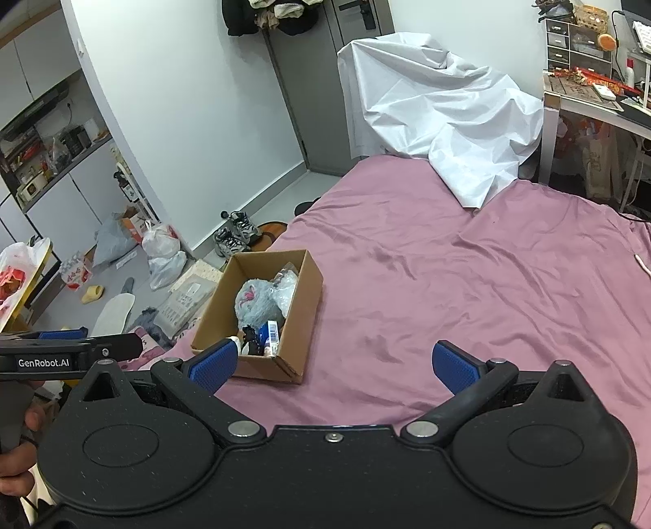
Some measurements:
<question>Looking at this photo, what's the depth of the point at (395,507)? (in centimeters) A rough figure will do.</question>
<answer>4 cm</answer>
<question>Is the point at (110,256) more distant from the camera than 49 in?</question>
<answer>Yes</answer>
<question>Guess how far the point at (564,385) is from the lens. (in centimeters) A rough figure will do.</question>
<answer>6 cm</answer>
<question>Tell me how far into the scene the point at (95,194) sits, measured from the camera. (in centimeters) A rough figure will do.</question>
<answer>174 cm</answer>
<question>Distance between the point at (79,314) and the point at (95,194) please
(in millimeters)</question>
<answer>928 mm</answer>
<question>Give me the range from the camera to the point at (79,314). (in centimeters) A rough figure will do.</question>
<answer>143 cm</answer>
